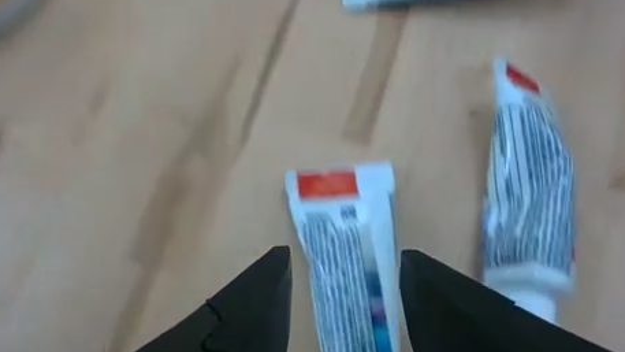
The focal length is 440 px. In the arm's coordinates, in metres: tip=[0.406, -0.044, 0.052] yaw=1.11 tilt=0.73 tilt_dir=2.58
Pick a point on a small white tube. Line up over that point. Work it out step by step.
Small white tube: at (339, 199)
Spot straight below the gripper: (330, 285)
Error right in the picture: about 0.004 m
Error up in the picture: about 0.029 m
Picture right, in the arm's axes = (cos(yaw), sin(yaw)) = (cos(1.11), sin(1.11)) = (0.445, 0.896)
Picture up, in the arm's axes = (-sin(yaw), cos(yaw)) = (-0.896, 0.445)
Move = error right * picture right + error up * picture up = 0.004 * (0.445, 0.896) + 0.029 * (-0.896, 0.445) = (-0.024, 0.016) m
Target = tip + move = (0.406, -0.044) + (-0.024, 0.016) = (0.382, -0.028) m
Length of the move = sqrt((-0.024)^2 + 0.016^2) = 0.029 m
Lined up already (within 0.02 m)? 0.029 >= 0.02, so no
